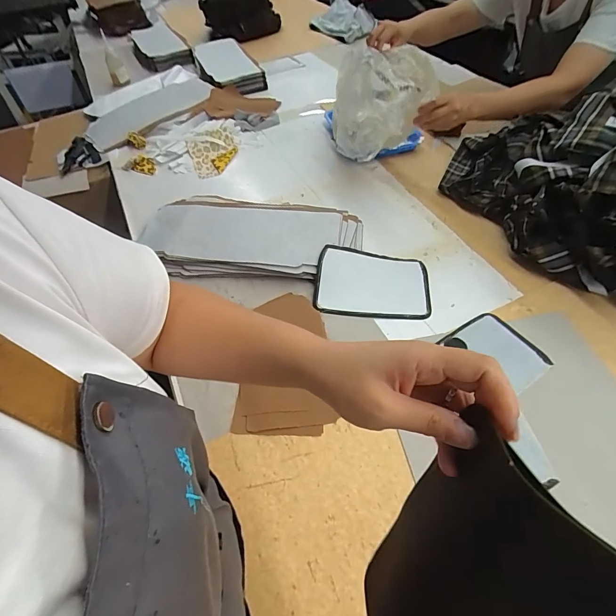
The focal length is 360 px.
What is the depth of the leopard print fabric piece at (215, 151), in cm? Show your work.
Edges: (188, 155), (237, 138)
Physical size: about 14.9 cm
Size in the image = sqrt((237 - 188)^2 + (155 - 138)^2) = 52 px
Distance = focal length * physical size / size in the image = 360 * 14.9 / 52 = 103.2 cm
